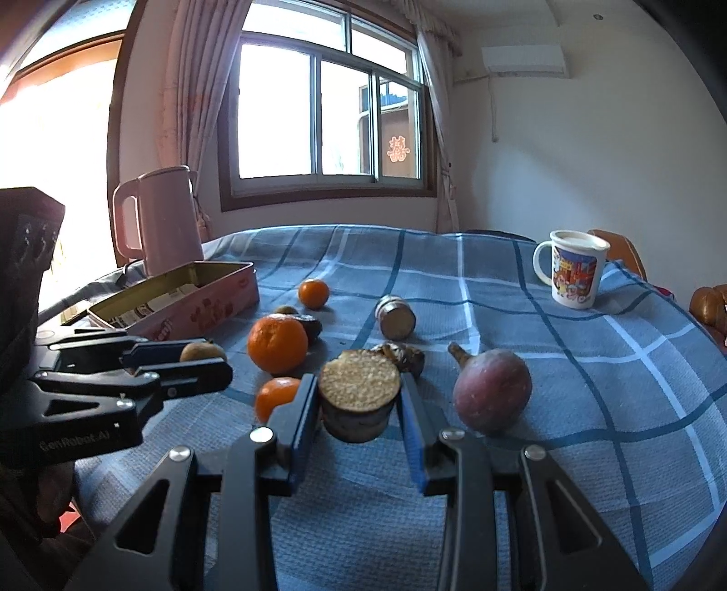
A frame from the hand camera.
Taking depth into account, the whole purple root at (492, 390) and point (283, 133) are one hundred sixty-six centimetres apart.
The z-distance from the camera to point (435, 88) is one hundred seventy-two centimetres.
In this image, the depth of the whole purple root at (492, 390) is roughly thirteen centimetres.
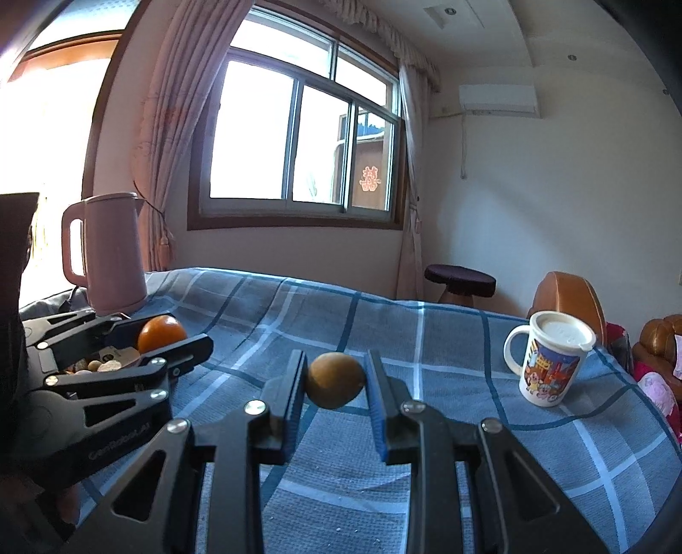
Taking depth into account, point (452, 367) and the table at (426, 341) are five centimetres apart.
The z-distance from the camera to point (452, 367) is thirty-one centimetres.
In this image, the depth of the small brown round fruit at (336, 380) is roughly ten centimetres.
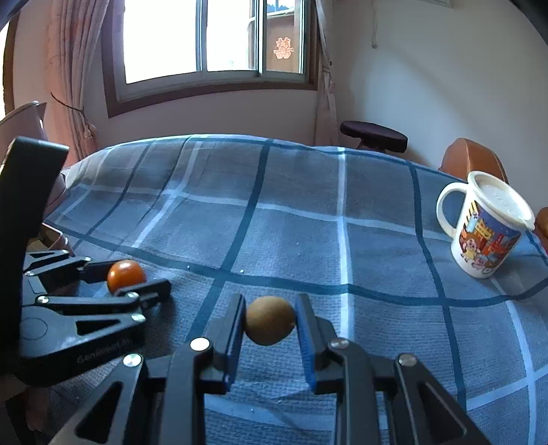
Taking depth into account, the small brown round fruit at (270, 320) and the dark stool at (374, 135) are one hundred ninety-one centimetres apart.
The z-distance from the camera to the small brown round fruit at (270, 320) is ten centimetres.
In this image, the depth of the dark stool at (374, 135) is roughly one hundred sixty-four centimetres.
